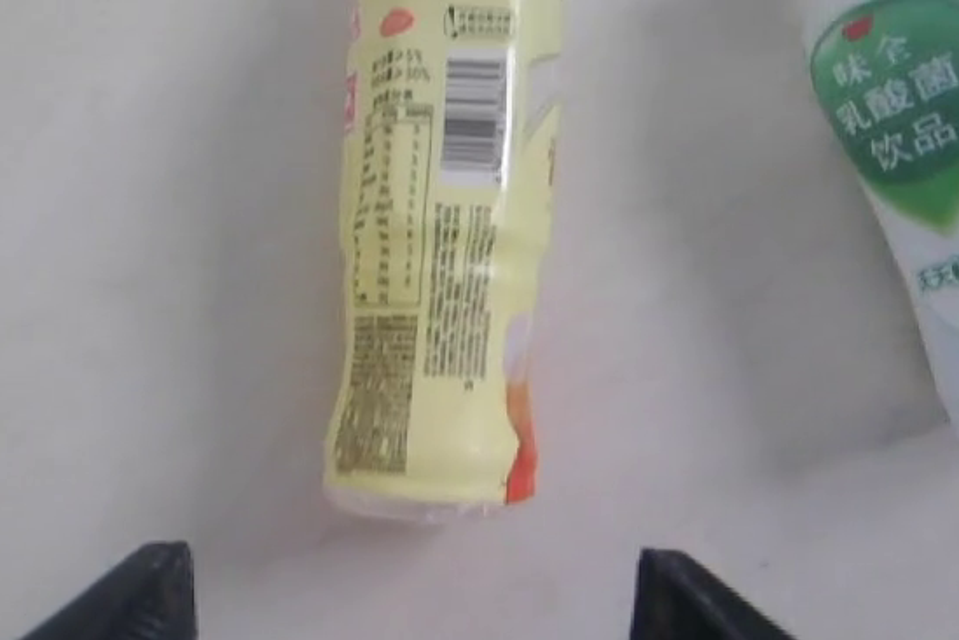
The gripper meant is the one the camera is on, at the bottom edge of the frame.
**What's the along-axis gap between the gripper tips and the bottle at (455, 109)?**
6 in.

